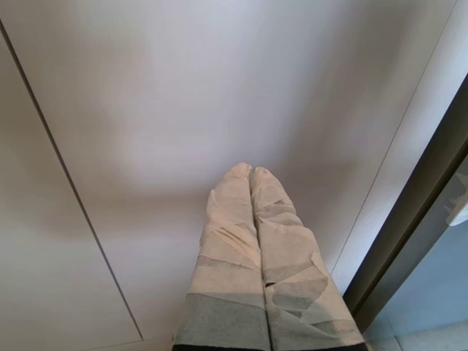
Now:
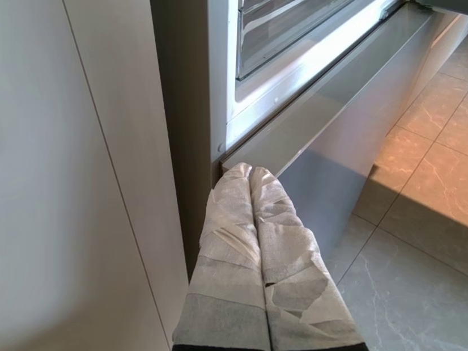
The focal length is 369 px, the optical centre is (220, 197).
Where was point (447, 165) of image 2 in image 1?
out of view
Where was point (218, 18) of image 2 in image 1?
out of view
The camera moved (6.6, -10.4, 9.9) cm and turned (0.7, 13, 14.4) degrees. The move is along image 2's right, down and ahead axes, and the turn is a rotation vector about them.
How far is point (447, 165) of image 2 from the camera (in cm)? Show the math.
Same point in image 1: out of view, so can't triangulate
Estimated depth ≈ 154.2 cm
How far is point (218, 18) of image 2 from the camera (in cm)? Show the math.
Same point in image 1: out of view, so can't triangulate
Estimated depth ≈ 28.5 cm
